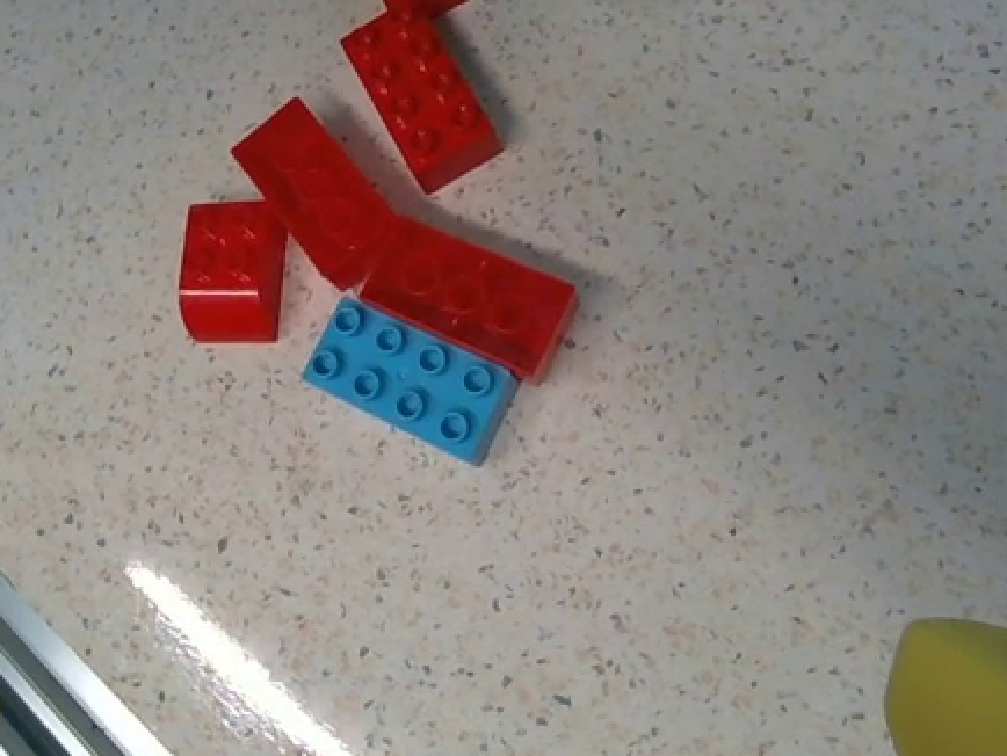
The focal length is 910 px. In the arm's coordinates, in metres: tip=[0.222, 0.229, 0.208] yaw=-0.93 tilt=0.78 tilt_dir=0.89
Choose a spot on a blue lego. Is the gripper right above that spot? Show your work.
Blue lego: at (428, 388)
Where the gripper would land: (593, 621)
Offset right in the picture ≈ -0.045 m
Offset up in the picture ≈ 0.071 m
Picture right, in the arm's axes = (cos(yaw), sin(yaw)) = (cos(-0.93), sin(-0.93)) = (0.598, -0.802)
Picture up, in the arm's axes = (-sin(yaw), cos(yaw)) = (0.802, 0.598)
Move = offset right × picture right + offset up × picture up = -0.045 × (0.598, -0.802) + 0.071 × (0.802, 0.598) = (0.030, 0.079) m
Target = tip + move = (0.222, 0.229) + (0.030, 0.079) = (0.252, 0.308) m
Distance to move = √(0.030² + 0.079²) = 0.085 m
Lined up (within 0.02 m)? 0.085 ≥ 0.02, so no
